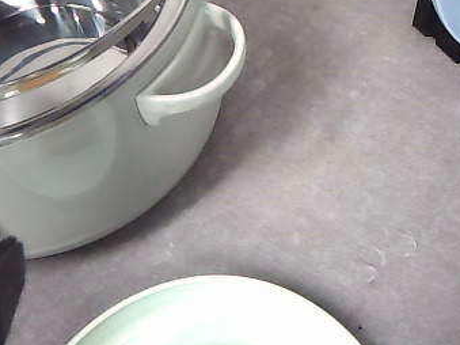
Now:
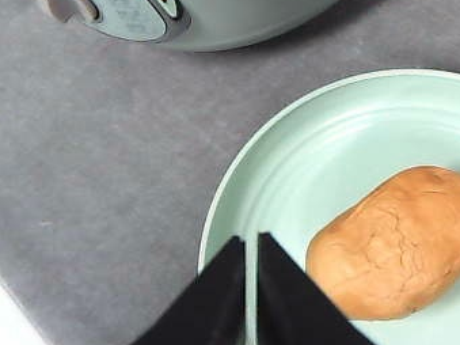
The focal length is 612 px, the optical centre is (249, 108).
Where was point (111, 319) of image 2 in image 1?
out of view
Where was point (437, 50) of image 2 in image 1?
[239, 253]
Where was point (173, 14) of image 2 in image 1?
out of view
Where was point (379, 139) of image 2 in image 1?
out of view
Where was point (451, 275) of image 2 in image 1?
out of view
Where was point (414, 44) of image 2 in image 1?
[219, 247]
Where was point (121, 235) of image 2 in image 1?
out of view
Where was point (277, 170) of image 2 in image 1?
out of view
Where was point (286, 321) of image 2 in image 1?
on the gripper
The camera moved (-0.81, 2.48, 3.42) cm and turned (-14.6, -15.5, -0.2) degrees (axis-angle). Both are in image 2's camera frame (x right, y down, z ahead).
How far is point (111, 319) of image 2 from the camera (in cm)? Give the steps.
Match in image 1: out of view, so can't triangulate
Depth by eye: about 34.2 cm
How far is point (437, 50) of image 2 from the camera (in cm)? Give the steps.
Match in image 1: (239, 253)
Lens distortion: small
With the camera's turn undone = (239, 253) rotated by (14.6, 15.5, 0.2) degrees = (407, 96)
Disparity in y = 96 - 50 = 46 px
Pixels from centre = 96 - 108 = -12 px
Depth = (focal length * move down - pixels from centre * move ahead) / disparity = (612 * 2.48 - (-12) * 3.42) / 46 = (1517.76 - (-41.04)) / 46 = 1558.8 / 46 = 33.9 cm
